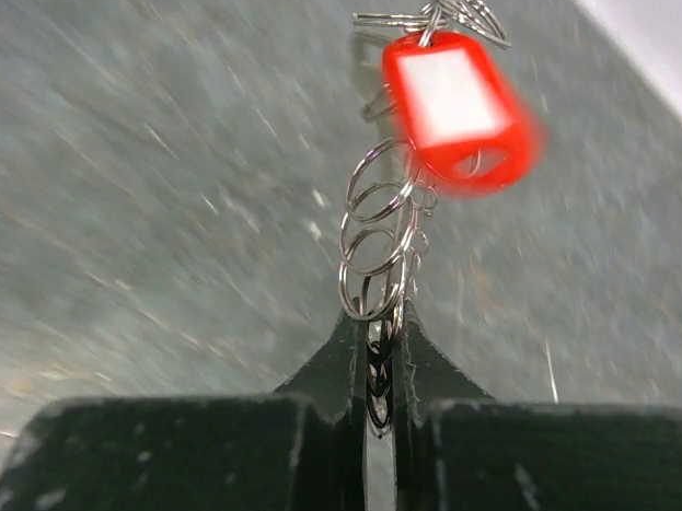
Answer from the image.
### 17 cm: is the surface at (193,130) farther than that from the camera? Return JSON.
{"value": true}

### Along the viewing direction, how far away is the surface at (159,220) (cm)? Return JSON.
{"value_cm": 32.7}

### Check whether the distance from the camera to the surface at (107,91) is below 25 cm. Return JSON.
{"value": false}

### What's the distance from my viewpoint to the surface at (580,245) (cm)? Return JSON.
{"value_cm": 38.8}

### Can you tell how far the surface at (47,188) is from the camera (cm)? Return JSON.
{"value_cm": 31.8}

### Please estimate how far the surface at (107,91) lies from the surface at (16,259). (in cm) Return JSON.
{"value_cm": 12.6}

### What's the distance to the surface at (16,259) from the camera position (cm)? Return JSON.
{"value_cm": 30.5}

